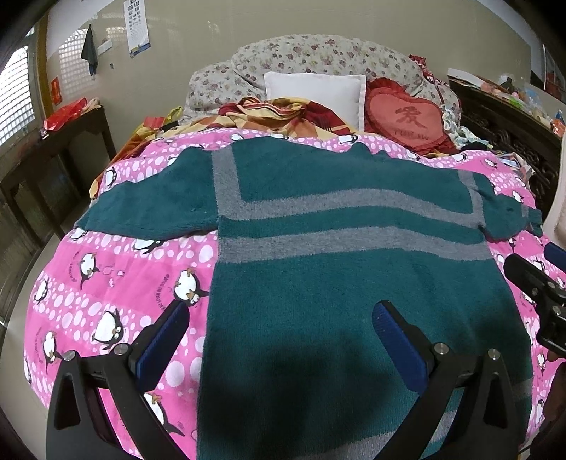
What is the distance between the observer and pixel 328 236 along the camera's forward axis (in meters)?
0.235

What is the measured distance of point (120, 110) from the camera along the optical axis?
107.9 cm

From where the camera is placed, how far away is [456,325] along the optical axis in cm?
16.0

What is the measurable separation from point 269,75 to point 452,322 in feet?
3.141

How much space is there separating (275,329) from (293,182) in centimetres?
18.8

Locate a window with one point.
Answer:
(16,96)

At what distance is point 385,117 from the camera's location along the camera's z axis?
670 mm

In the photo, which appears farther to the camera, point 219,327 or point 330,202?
point 330,202

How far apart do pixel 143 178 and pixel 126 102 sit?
1425 millimetres

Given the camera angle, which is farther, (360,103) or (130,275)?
(360,103)

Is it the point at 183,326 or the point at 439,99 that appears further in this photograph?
the point at 439,99

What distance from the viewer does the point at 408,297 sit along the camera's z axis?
18.9cm

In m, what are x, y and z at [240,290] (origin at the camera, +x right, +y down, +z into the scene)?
(-0.037, 0.047, 0.189)

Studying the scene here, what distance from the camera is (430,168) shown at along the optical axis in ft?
0.971

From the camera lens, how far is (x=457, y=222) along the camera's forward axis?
24.3 cm

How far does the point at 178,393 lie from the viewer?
130 mm

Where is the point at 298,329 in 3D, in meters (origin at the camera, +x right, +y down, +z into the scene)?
(0.015, 0.077, 0.171)

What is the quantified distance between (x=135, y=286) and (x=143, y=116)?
5.082 ft
